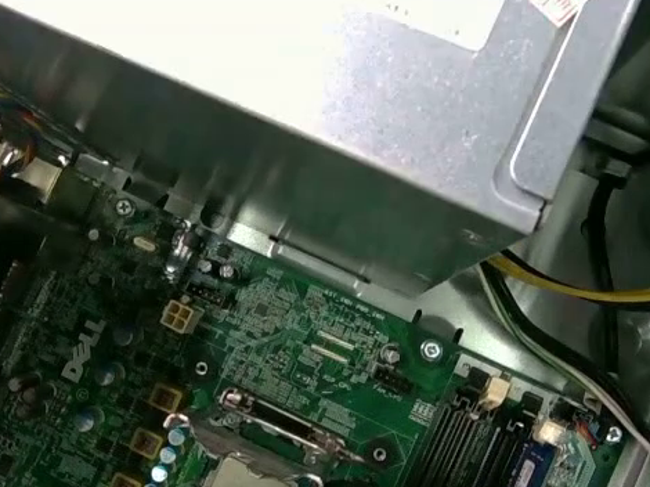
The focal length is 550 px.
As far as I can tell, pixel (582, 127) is 7.1cm from the camera.
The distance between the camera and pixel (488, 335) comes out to 21.4cm.
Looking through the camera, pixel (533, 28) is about 7.4cm away.
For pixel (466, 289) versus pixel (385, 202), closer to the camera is pixel (385, 202).
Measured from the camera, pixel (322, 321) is 21.0cm away.
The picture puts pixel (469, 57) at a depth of 7.4cm.
